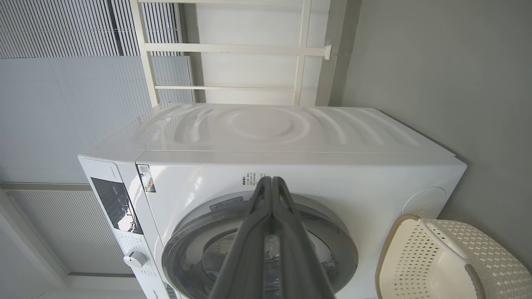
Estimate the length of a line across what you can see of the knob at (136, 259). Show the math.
Actual span ≈ 4.7 cm
Edges: (127, 252), (143, 265)
Apparent span = sqrt((143 - 127)^2 + (265 - 252)^2) = 21 px
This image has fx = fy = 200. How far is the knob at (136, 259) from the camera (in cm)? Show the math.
Distance = focal length * actual span / apparent span = 200 * 4.7 / 21 = 44.8 cm
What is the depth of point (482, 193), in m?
0.370
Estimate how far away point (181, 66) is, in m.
0.983
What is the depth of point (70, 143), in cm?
109.8
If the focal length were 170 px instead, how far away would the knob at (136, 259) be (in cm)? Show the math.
Distance = focal length * actual span / apparent span = 170 * 4.7 / 21 = 38.0 cm
